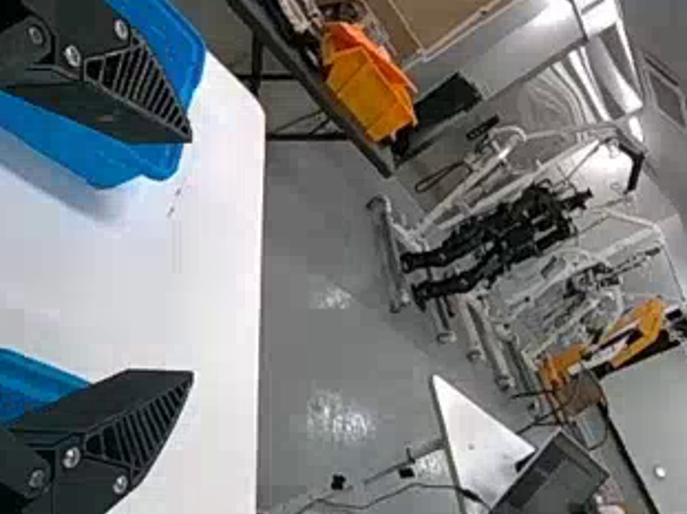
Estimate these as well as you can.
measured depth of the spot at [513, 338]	5148mm
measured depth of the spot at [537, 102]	5000mm
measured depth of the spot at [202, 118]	702mm
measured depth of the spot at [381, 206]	3758mm
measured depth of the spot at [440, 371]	3219mm
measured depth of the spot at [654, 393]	6317mm
